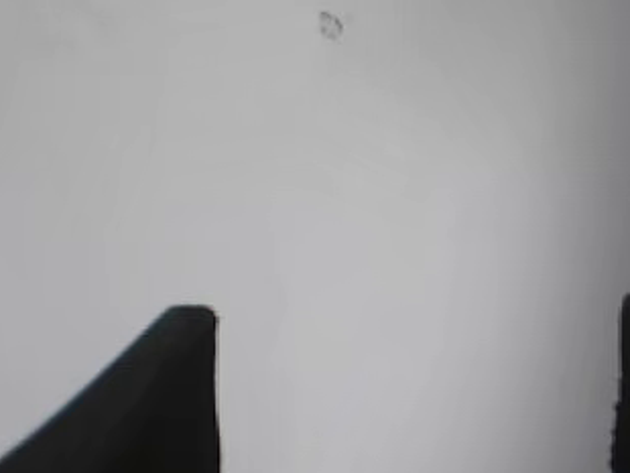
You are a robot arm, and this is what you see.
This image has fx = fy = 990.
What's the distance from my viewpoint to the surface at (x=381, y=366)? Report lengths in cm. Around 33.7cm.
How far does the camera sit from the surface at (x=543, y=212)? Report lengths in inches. Its depth is about 12.4in.
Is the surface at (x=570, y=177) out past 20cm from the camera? Yep.
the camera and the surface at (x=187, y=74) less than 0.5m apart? Yep.
